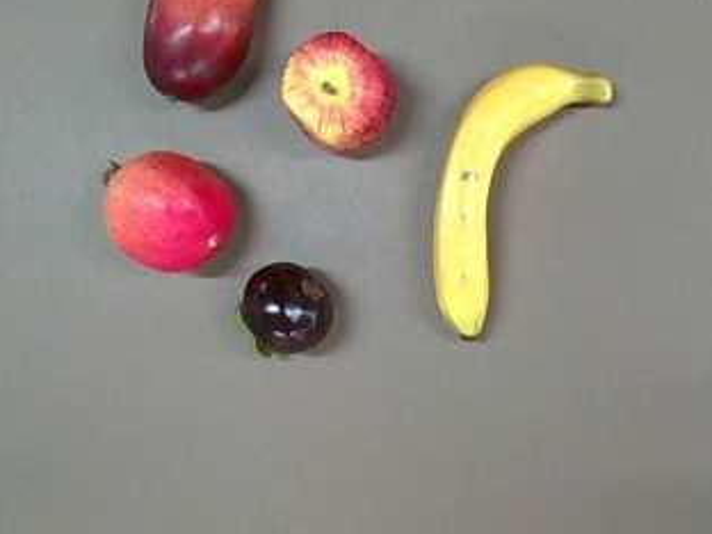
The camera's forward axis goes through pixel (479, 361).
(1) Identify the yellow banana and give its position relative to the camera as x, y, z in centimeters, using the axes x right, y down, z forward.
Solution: (3.0, -17.1, 56.6)
